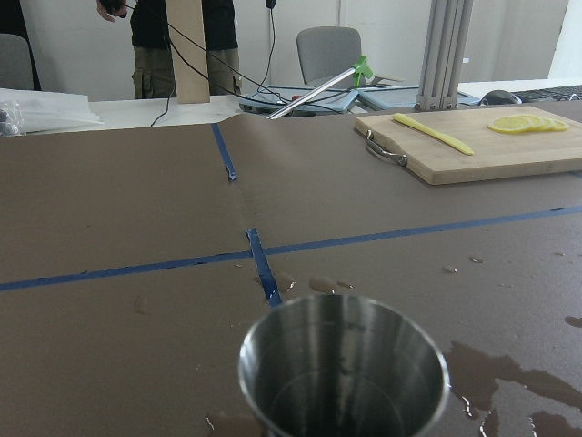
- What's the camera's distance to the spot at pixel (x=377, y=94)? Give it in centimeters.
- The spot at pixel (x=377, y=94) sits about 122.6 centimeters away.
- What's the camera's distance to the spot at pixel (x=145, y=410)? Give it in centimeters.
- The spot at pixel (x=145, y=410) sits about 22.3 centimeters away.
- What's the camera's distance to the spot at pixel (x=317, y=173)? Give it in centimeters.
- The spot at pixel (x=317, y=173) sits about 50.7 centimeters away.
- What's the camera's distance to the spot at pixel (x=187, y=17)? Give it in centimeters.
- The spot at pixel (x=187, y=17) sits about 113.9 centimeters away.
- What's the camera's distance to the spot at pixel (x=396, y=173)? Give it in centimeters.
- The spot at pixel (x=396, y=173) sits about 50.6 centimeters away.
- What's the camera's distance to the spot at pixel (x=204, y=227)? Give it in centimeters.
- The spot at pixel (x=204, y=227) sits about 39.2 centimeters away.
